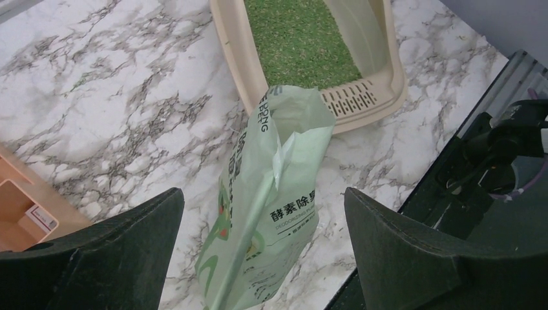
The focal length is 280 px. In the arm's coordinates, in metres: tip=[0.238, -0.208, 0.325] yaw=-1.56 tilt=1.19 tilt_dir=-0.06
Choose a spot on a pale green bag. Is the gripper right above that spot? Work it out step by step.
Pale green bag: at (265, 241)
Going straight down, the gripper lands at: (250, 212)
Gap right in the picture ≈ 0.018 m
Gap up in the picture ≈ -0.021 m
Picture right, in the arm's axes = (cos(yaw), sin(yaw)) = (cos(-1.56), sin(-1.56)) = (0.011, -1.000)
Picture up, in the arm's axes = (-sin(yaw), cos(yaw)) = (1.000, 0.011)
Move = gap right × picture right + gap up × picture up = 0.018 × (0.011, -1.000) + (-0.021) × (1.000, 0.011) = (-0.021, -0.018) m
New position = tip + move = (0.238, -0.208) + (-0.021, -0.018) = (0.217, -0.226) m
Length of the move = √((-0.021)² + (-0.018)²) = 0.028 m
Lined up (within 0.02 m)? 0.028 ≥ 0.02, so no
